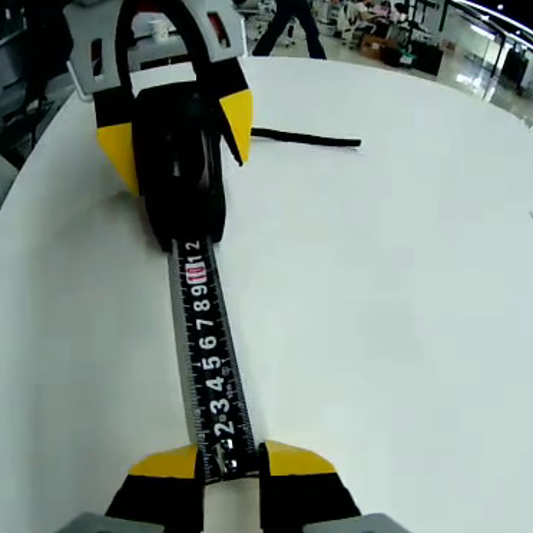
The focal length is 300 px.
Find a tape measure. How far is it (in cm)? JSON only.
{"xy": [217, 403], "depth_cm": 12.6}
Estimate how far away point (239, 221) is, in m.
0.19
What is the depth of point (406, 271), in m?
0.17
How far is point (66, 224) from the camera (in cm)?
20.1
